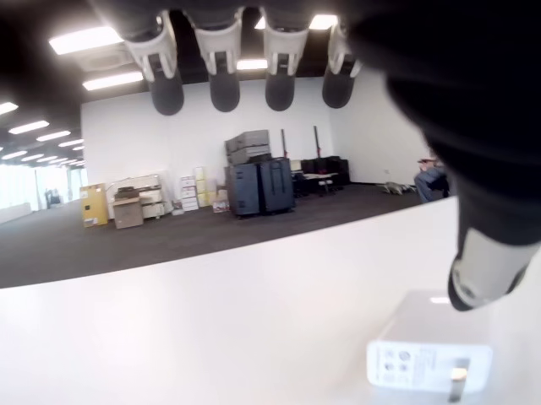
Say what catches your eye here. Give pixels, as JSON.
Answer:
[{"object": "charger", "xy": [428, 364]}]

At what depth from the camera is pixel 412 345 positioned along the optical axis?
0.132 metres

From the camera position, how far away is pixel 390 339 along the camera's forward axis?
139mm
